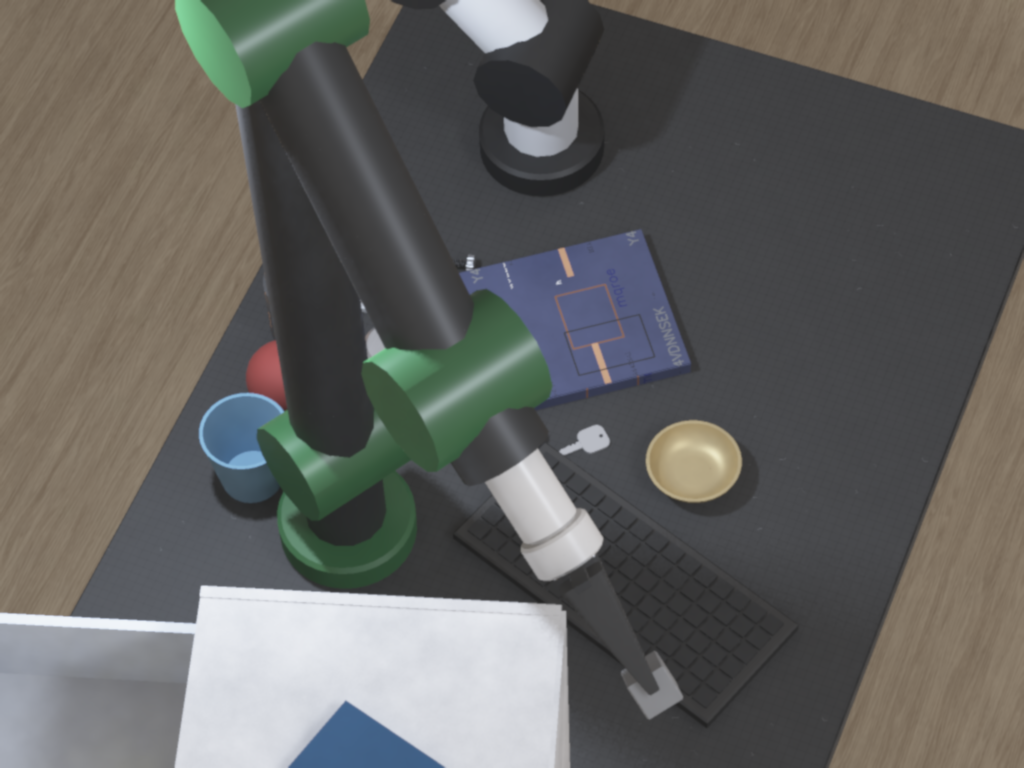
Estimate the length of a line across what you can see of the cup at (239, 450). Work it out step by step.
Physical size ≈ 9.9 cm
Opposite edges: (237, 499), (242, 393)
Size in pixels = √((242 - 237)² + (499 - 393)²) = 106 px
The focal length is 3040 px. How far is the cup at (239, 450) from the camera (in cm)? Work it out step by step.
Depth = focal length · physical size / size in pixels = 3040 · 9.9 / 106 = 283.9 cm
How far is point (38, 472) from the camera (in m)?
3.754
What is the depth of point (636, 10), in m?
4.133
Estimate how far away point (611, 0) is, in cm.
414.4
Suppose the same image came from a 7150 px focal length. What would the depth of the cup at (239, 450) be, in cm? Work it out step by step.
Depth = focal length · physical size / size in pixels = 7150 · 9.9 / 106 = 667.8 cm
